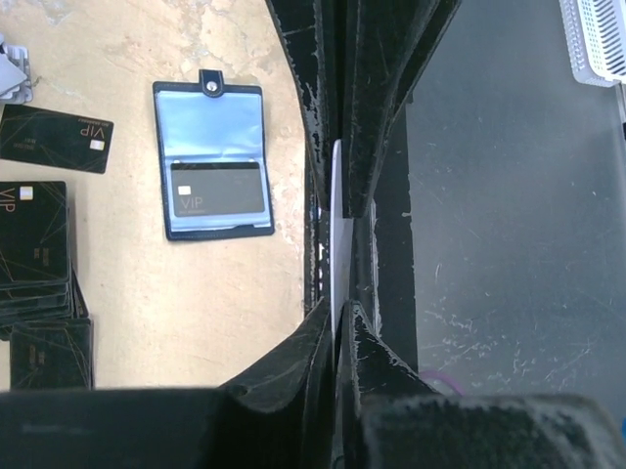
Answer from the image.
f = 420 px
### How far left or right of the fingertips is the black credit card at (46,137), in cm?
left by 27.9 centimeters

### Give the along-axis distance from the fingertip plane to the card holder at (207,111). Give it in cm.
28.3 centimeters

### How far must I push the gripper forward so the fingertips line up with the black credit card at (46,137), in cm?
24.1 centimeters

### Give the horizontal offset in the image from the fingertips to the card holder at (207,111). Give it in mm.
left by 142 millimeters

